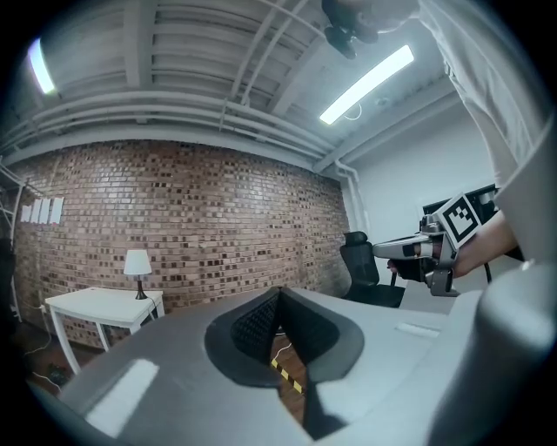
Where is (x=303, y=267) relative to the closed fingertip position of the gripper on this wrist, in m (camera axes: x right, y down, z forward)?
(0.311, 0.567, 1.632)

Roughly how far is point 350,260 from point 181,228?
1.853 metres

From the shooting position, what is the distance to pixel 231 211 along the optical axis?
4.584 ft

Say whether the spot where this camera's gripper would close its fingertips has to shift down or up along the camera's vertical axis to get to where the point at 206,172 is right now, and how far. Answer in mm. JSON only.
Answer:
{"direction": "up", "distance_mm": 625}

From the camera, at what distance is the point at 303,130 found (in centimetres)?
159.3

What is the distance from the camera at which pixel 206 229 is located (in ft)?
4.021

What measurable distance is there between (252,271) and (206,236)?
610 millimetres

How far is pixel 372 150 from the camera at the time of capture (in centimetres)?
206.1

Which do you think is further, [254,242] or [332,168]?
[332,168]

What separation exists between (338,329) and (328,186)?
2.721 m

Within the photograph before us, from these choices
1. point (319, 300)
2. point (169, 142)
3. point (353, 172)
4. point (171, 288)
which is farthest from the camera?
point (353, 172)

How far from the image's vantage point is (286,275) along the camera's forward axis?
158.2 centimetres

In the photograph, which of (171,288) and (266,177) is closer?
(171,288)

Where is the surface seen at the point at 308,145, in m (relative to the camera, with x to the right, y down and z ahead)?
(0.443, -1.217, 1.856)

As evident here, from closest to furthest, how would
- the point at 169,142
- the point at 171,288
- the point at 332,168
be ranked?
the point at 171,288 → the point at 169,142 → the point at 332,168

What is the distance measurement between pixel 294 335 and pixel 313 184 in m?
2.383

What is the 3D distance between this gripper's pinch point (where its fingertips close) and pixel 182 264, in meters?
1.346

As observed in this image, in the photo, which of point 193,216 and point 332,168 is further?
point 332,168

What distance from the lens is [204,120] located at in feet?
3.866

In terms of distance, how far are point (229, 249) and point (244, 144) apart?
146.0 centimetres

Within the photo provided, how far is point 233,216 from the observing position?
1403 millimetres

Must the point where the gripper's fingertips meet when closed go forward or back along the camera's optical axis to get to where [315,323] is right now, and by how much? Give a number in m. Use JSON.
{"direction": "back", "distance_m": 0.046}

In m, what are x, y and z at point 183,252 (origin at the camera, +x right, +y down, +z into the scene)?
(-0.912, 0.277, 1.061)

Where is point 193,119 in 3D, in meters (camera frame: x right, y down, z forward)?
(-0.988, -1.180, 1.110)

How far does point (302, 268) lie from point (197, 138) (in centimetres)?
221.6

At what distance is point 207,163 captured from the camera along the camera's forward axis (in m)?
1.363

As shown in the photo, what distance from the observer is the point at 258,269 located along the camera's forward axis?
1.416 m
